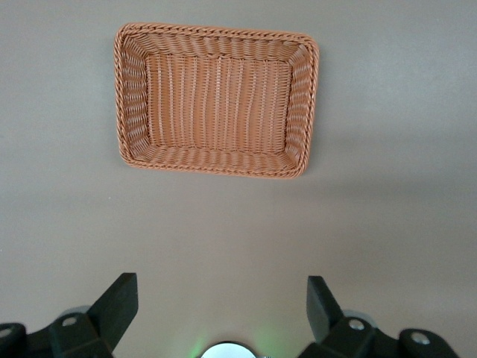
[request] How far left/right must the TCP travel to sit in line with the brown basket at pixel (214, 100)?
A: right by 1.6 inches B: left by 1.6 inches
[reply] B
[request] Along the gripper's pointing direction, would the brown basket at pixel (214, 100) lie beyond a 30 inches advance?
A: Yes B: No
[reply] B
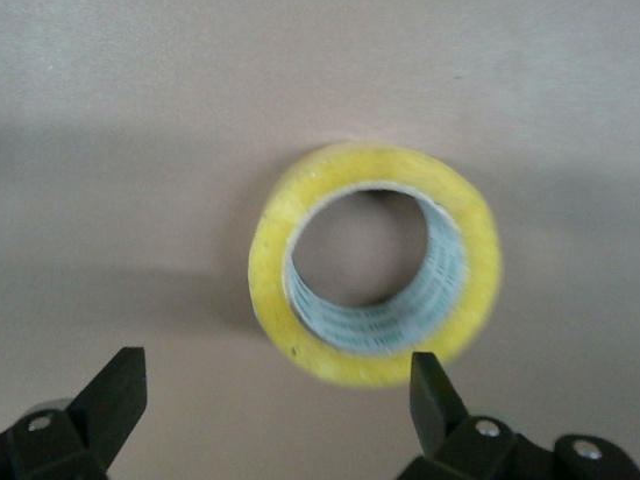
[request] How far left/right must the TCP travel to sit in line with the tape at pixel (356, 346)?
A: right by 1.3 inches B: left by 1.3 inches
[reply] A
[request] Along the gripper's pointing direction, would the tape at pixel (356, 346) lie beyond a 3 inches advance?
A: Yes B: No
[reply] B
